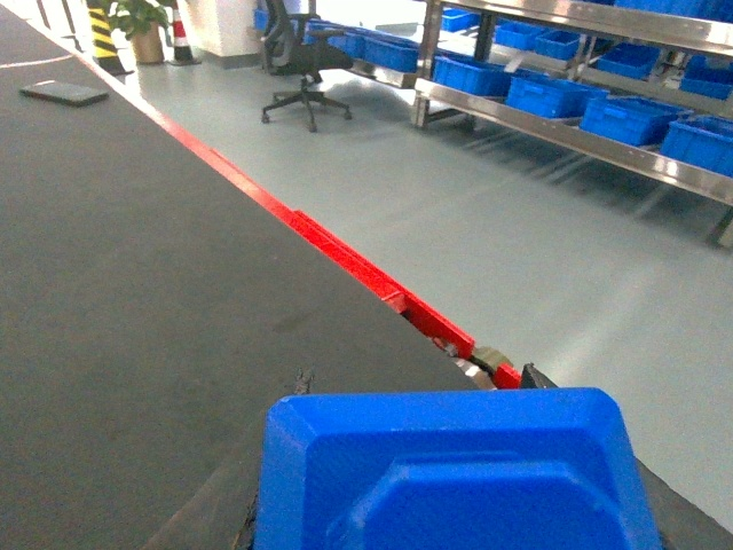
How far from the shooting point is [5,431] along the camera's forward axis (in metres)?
0.353

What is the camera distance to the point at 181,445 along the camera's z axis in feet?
1.165

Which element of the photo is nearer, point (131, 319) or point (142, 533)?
point (142, 533)

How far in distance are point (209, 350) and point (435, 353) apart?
0.712 ft

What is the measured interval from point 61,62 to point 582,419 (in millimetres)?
1476

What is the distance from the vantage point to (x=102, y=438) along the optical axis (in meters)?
0.354

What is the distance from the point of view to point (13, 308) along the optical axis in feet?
1.511

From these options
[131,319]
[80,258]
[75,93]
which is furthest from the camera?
[75,93]

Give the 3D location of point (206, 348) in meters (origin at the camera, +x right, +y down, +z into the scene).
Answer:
(-0.161, 0.059, 0.436)

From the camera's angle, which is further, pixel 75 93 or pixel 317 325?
pixel 75 93

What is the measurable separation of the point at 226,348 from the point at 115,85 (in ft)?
2.983

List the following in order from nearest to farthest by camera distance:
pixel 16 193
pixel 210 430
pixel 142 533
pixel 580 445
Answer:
pixel 580 445
pixel 142 533
pixel 210 430
pixel 16 193

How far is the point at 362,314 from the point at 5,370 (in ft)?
1.061

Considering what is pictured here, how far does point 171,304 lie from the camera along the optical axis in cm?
48.3

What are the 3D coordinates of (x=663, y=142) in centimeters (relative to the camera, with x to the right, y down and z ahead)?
(135.5, -68.3, 216.8)

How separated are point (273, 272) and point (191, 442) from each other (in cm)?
23.0

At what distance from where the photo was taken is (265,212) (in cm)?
65.3

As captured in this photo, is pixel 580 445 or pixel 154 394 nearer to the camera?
pixel 580 445

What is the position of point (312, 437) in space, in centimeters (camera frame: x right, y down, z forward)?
(-0.8, 1.9, 5.9)

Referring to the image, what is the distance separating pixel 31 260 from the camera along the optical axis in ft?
1.730

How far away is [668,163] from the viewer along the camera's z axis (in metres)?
2.157

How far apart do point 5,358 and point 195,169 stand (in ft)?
1.401

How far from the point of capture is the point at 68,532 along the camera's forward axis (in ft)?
0.981
